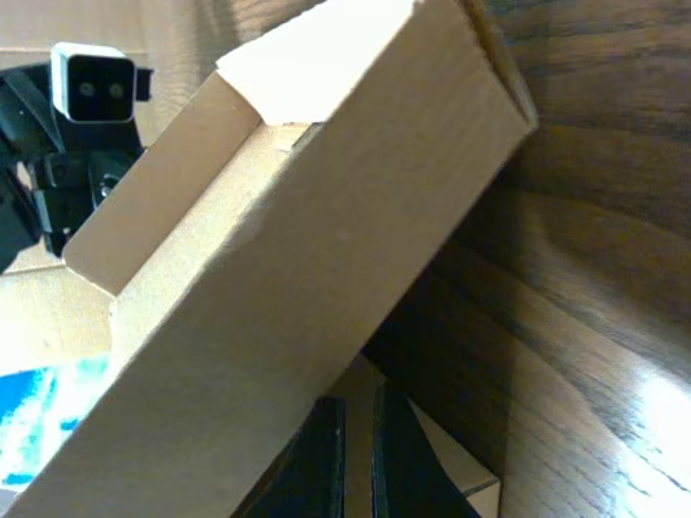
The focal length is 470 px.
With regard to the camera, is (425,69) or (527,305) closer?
(425,69)

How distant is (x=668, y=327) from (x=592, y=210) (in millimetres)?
25

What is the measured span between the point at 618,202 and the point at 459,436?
3.59 inches

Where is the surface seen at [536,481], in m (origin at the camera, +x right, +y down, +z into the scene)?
(0.049, 0.057, 0.120)

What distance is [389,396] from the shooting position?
3.40 inches

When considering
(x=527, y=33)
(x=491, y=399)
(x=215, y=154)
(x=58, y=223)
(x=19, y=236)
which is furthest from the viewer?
(x=19, y=236)

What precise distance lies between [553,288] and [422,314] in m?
0.056

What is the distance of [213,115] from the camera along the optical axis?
0.238m

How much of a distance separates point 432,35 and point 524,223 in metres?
0.053

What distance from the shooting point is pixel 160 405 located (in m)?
0.075

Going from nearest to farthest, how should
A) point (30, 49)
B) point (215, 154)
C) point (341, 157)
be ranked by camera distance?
point (341, 157) → point (215, 154) → point (30, 49)

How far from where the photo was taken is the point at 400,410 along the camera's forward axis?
0.263 ft

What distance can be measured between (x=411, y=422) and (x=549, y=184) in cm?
5.9

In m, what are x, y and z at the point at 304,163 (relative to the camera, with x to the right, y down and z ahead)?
(-0.006, -0.015, 0.072)

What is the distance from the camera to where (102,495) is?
0.252ft

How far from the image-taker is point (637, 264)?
85mm

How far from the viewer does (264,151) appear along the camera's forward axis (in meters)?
0.220

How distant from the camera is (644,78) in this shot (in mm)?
78

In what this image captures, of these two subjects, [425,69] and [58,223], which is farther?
[58,223]

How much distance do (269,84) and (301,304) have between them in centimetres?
13.9

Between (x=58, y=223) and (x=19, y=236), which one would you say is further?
(x=19, y=236)

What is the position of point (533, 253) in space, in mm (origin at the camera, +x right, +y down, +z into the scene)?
(43, -1, 107)

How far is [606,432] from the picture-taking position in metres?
0.098
